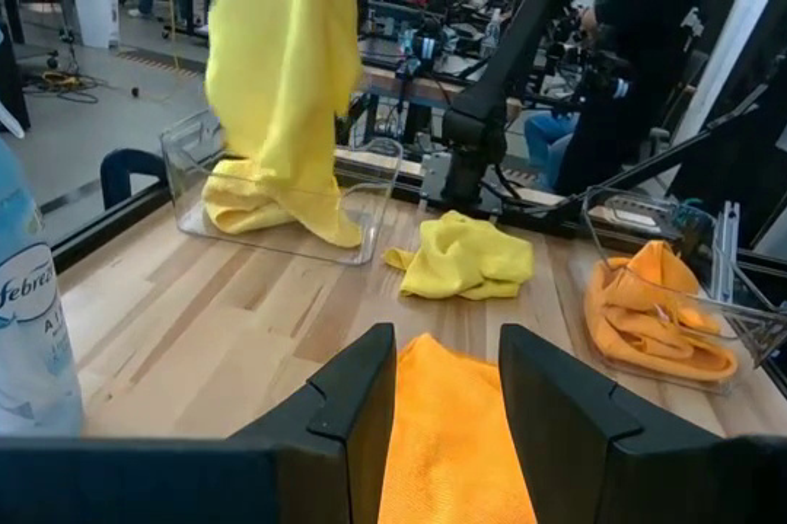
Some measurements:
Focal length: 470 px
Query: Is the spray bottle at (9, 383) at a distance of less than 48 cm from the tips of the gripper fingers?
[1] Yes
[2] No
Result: [1] Yes
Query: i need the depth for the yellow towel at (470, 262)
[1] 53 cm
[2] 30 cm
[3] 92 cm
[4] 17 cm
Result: [1] 53 cm
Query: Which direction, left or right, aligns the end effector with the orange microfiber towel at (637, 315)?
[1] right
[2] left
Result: [1] right
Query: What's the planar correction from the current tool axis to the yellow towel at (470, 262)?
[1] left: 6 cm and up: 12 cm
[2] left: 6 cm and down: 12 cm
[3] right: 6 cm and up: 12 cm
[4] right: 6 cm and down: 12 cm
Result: [4] right: 6 cm and down: 12 cm
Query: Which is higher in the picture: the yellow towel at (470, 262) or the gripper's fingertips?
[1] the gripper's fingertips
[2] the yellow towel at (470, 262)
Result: [2] the yellow towel at (470, 262)
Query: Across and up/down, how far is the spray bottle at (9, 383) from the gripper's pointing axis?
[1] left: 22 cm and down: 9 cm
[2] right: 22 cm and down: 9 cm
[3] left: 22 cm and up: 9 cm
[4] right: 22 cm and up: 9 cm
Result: [1] left: 22 cm and down: 9 cm
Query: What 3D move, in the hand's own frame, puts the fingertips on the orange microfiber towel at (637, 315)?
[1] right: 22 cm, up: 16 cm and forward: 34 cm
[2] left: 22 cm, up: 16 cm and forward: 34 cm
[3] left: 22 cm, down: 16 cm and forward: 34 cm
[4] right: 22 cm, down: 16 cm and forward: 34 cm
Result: [4] right: 22 cm, down: 16 cm and forward: 34 cm
